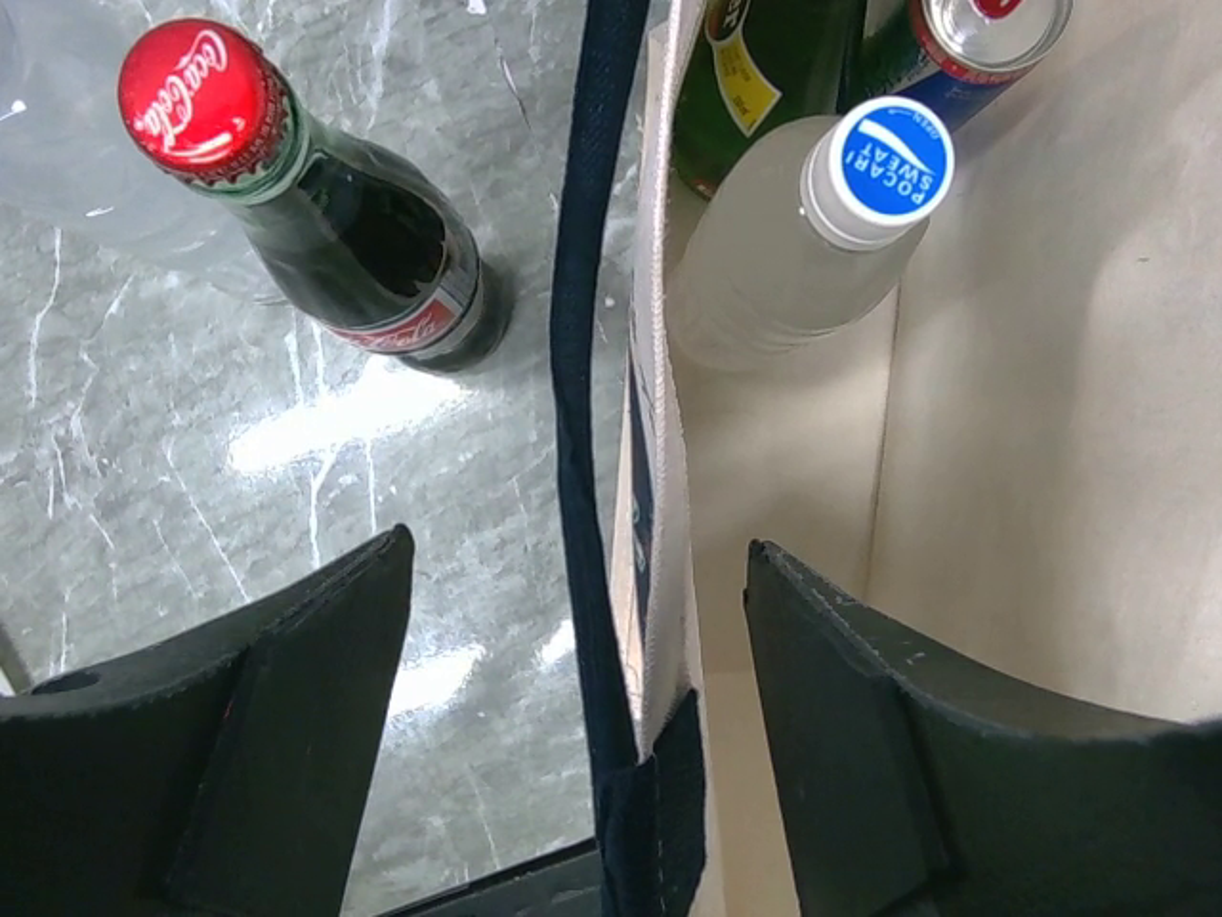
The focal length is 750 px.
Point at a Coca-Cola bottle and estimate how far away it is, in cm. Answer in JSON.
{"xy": [363, 243], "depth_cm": 18.8}
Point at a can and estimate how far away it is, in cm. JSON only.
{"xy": [948, 56], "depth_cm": 24.3}
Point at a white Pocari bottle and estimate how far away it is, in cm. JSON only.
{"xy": [816, 220], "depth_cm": 17.6}
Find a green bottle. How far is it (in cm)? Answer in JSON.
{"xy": [770, 65], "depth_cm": 24.9}
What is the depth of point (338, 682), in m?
0.110
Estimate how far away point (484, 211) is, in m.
0.370
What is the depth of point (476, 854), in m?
0.384
